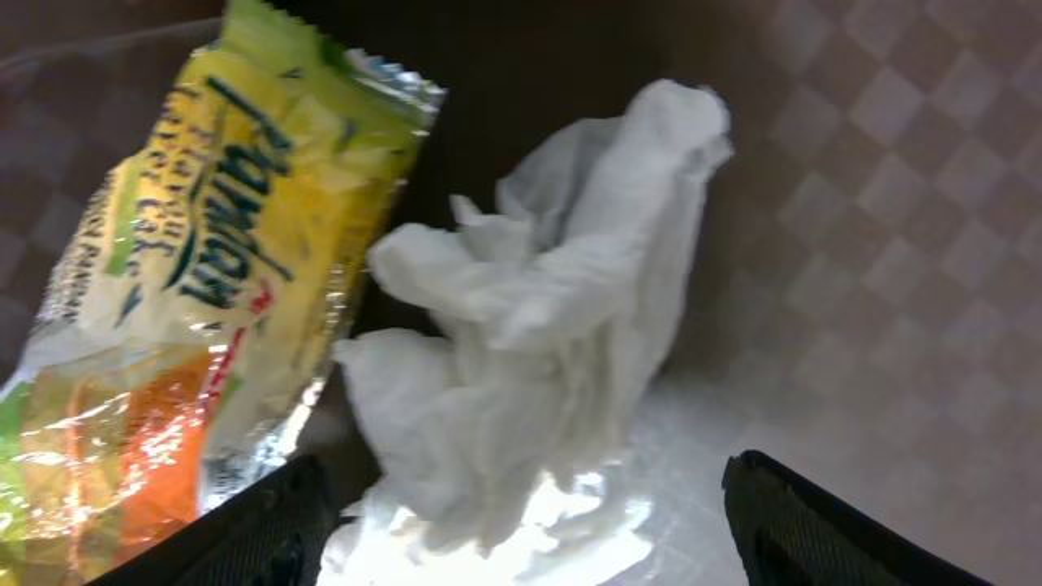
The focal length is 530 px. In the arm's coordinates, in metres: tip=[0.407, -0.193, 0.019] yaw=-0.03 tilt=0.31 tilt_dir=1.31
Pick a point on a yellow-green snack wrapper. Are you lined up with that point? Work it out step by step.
Yellow-green snack wrapper: at (207, 282)
Going straight down, the gripper lands at: (513, 427)
Offset right in the picture ≈ -0.059 m
Offset up in the picture ≈ 0.034 m
Picture right, in the arm's axes = (cos(yaw), sin(yaw)) = (cos(-0.03), sin(-0.03)) = (1.000, -0.030)
Picture up, in the arm's axes = (-sin(yaw), cos(yaw)) = (0.030, 1.000)
Move = offset right × picture right + offset up × picture up = -0.059 × (1.000, -0.030) + 0.034 × (0.030, 1.000) = (-0.058, 0.036) m
Goal = tip + move = (0.407, -0.193) + (-0.058, 0.036) = (0.349, -0.157) m
Distance to move = √((-0.058)² + 0.036²) = 0.068 m
Lined up (within 0.02 m)? 0.068 ≥ 0.02, so no
